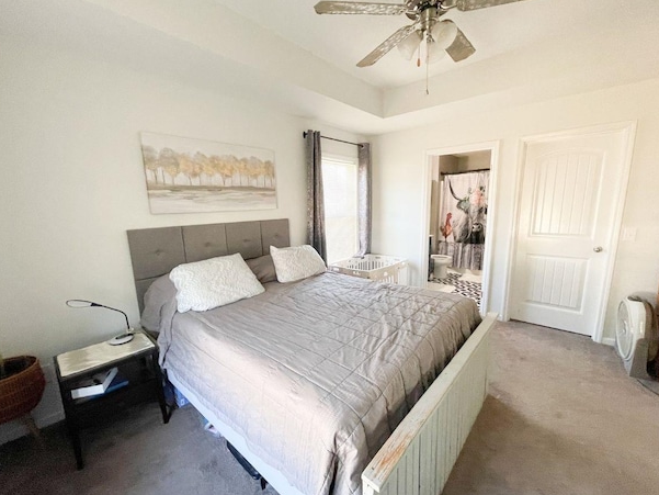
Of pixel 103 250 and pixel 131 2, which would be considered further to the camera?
pixel 103 250

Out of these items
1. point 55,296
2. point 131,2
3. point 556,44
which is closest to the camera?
point 131,2

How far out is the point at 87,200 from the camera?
74.1 inches

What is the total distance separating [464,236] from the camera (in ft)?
17.6

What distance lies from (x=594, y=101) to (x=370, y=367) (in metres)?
3.22

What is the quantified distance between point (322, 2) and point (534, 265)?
3.29 meters

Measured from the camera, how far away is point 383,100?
3136mm

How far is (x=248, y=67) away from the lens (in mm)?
1952

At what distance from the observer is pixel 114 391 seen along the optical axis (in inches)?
65.9

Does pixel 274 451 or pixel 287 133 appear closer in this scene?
pixel 274 451

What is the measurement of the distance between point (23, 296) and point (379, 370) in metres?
2.19

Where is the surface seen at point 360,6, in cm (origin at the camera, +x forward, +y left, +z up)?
(137, -15, 118)

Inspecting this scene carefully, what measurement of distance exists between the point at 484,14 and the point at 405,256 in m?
2.73

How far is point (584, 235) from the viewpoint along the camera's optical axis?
2820 millimetres

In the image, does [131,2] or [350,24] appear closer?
[131,2]

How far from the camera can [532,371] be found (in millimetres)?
2325

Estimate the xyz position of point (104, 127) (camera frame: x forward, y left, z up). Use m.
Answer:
(1.92, 1.55, 0.82)

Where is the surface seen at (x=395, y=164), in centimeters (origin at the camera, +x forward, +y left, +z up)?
(390, -93, 117)

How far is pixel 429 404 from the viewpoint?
110 cm

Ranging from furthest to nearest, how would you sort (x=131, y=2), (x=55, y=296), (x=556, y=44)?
(x=556, y=44) > (x=55, y=296) > (x=131, y=2)

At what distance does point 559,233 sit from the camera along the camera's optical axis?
296 cm

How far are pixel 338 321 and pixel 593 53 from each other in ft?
8.92

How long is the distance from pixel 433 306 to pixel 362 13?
172 cm
